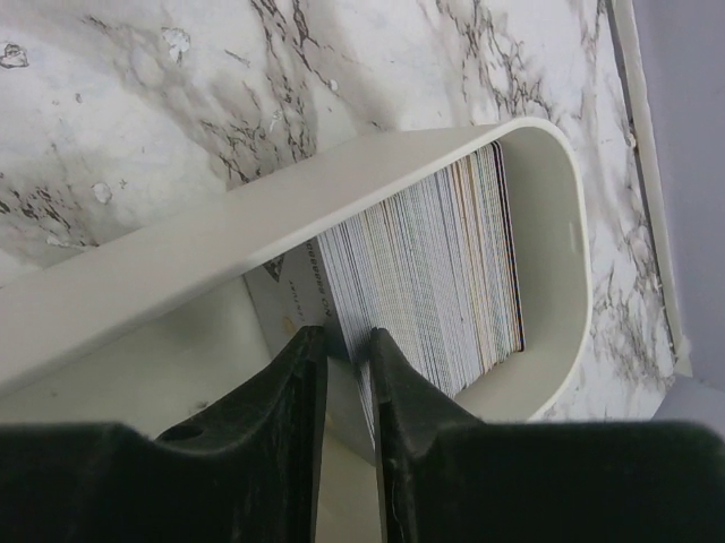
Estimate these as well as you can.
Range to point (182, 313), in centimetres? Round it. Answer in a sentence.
The depth of point (182, 313) is 17 cm.
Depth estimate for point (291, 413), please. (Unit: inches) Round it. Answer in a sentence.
Point (291, 413) appears at a camera distance of 3 in.
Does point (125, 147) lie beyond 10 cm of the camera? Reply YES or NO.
YES.
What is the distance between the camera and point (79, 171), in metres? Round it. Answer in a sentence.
The distance from the camera to point (79, 171) is 0.15 m.
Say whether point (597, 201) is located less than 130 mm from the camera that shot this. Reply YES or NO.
NO.
